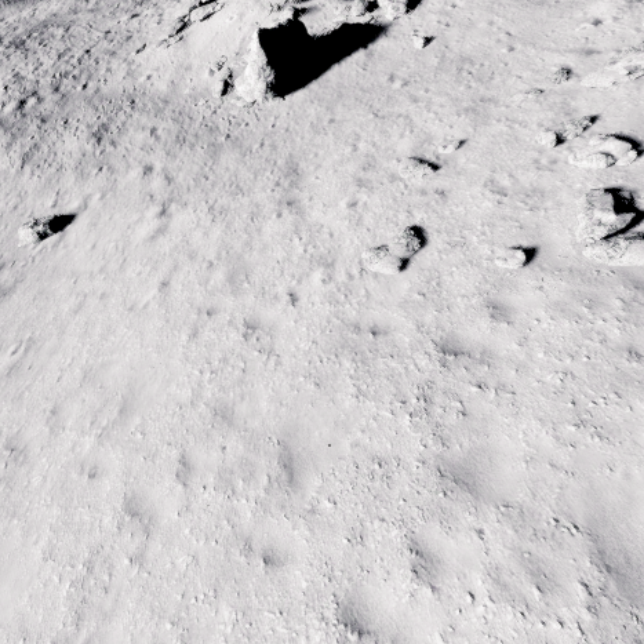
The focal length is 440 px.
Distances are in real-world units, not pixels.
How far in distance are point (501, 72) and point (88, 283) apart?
1376 centimetres

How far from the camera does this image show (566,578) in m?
4.85

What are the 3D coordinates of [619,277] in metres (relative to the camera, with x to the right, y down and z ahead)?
(4.66, -0.69, 7.13)

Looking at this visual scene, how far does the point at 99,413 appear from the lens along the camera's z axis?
9248mm

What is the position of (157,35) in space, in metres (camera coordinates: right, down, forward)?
(-9.58, -16.67, 25.55)

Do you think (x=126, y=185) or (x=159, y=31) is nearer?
(x=126, y=185)

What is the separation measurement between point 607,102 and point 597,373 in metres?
7.51

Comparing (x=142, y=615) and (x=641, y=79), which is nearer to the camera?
(x=142, y=615)

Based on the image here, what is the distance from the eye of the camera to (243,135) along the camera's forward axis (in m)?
16.3

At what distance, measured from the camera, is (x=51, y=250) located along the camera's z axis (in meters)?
15.0

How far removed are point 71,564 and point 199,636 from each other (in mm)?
2857

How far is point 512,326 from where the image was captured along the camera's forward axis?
7.26m

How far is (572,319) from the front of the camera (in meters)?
6.94

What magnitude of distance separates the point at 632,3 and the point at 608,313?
38.9 ft

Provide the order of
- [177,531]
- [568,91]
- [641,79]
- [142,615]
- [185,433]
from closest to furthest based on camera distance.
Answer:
[142,615] → [177,531] → [185,433] → [641,79] → [568,91]

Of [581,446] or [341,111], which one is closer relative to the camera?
[581,446]

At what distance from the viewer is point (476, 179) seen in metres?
10.1

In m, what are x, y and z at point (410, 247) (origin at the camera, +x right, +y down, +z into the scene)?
(1.82, -1.54, 9.28)

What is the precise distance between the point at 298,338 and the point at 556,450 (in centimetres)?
478

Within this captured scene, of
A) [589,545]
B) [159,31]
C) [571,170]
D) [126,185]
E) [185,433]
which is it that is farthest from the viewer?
[159,31]

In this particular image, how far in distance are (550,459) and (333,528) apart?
2.99 meters

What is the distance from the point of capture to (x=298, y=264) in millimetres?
10421

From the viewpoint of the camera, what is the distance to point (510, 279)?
7910mm
